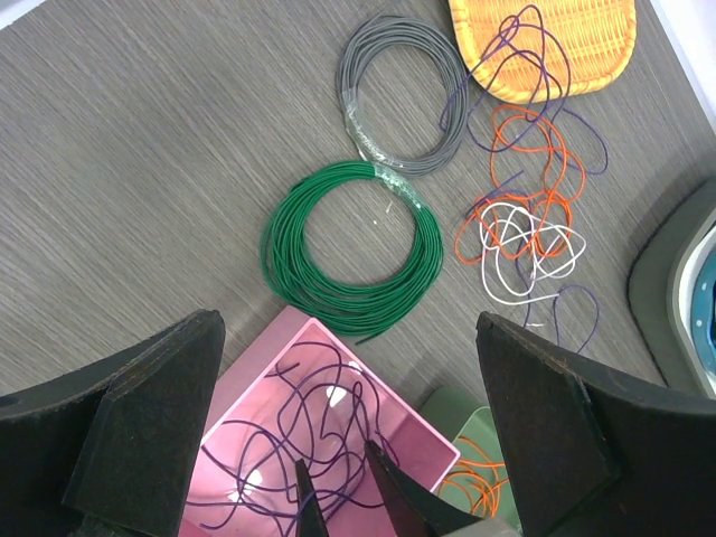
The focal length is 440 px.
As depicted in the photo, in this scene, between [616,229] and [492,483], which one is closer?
[492,483]

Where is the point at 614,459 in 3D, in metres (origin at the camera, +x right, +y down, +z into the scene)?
(0.043, 0.031, 0.072)

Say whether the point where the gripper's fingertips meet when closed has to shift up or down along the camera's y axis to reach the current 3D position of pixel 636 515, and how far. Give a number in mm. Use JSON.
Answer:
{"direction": "down", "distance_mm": 21}

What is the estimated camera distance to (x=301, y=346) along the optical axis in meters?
0.328

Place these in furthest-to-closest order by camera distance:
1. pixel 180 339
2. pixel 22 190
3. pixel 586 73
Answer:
pixel 586 73 → pixel 22 190 → pixel 180 339

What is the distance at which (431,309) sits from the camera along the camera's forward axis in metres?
0.373

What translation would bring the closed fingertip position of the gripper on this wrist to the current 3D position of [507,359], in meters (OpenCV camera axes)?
(0.045, 0.007, -0.027)

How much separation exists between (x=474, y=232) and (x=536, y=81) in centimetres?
14.0

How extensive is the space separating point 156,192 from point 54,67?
92 mm

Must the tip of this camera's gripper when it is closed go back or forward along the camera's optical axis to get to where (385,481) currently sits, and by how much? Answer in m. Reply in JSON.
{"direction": "forward", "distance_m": 0.114}

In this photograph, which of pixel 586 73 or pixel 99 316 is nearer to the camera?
pixel 99 316

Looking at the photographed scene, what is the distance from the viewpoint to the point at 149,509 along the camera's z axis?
97 millimetres

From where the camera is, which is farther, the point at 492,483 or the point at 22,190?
the point at 492,483

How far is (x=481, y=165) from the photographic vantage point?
1.259 feet

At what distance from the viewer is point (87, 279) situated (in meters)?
0.278

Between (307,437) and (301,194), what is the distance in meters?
0.183

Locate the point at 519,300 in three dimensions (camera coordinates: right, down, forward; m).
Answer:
(0.149, 0.027, 0.408)

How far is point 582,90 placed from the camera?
15.34 inches

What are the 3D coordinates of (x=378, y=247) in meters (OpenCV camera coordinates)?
(0.016, -0.018, 0.352)

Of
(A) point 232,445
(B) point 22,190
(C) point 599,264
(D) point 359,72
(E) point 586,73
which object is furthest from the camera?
(C) point 599,264

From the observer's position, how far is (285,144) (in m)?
0.320

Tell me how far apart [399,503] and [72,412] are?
21.4 cm

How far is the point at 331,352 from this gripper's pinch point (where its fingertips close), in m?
0.194

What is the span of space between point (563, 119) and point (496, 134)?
0.271 feet

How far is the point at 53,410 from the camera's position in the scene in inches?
2.71

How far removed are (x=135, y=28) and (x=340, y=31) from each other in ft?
0.463

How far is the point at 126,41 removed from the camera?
10.96 inches
